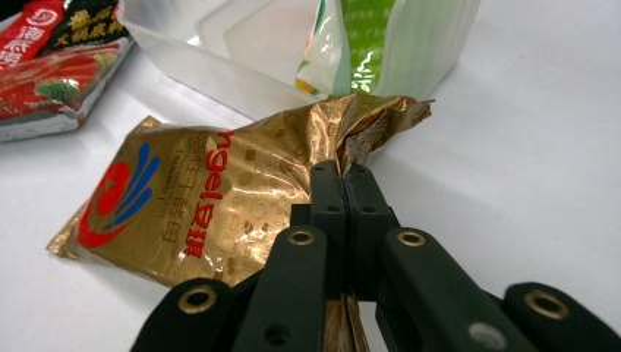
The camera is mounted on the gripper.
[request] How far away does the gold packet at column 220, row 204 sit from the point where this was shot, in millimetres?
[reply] 125 mm
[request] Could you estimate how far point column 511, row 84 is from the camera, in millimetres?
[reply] 196 mm
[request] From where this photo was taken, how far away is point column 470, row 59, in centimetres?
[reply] 21.6 cm
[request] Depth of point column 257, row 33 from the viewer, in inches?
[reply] 7.0 in
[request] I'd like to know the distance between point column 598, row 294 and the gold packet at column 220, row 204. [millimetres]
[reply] 150 mm
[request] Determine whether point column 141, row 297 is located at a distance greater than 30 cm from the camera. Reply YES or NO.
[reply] NO
